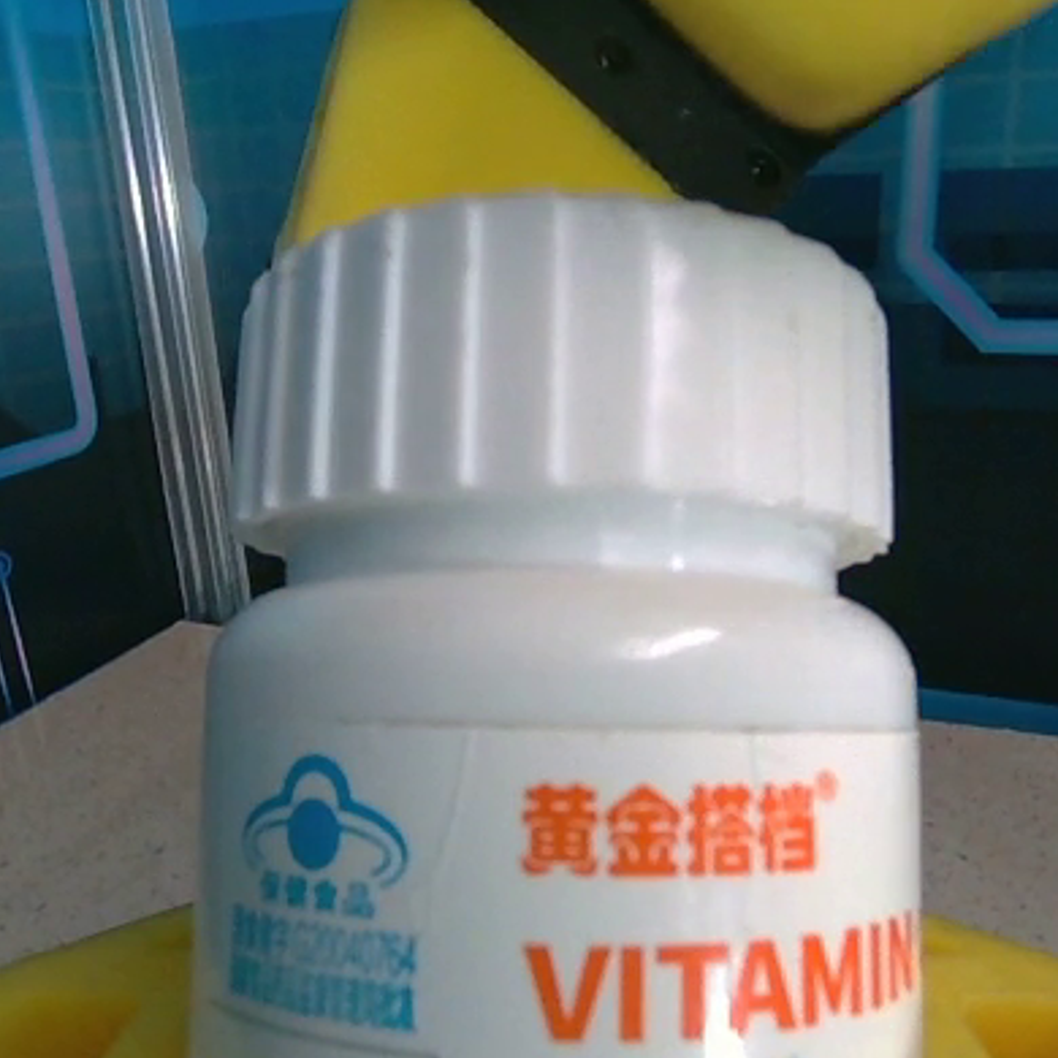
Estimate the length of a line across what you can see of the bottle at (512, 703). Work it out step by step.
Actual size: about 3.7 cm
Opposite edges: (204, 703), (912, 703)
Size in pixels = 912 - 204 = 708 px
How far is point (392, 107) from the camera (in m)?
0.124
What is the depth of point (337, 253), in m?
0.054
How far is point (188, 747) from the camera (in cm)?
61.1
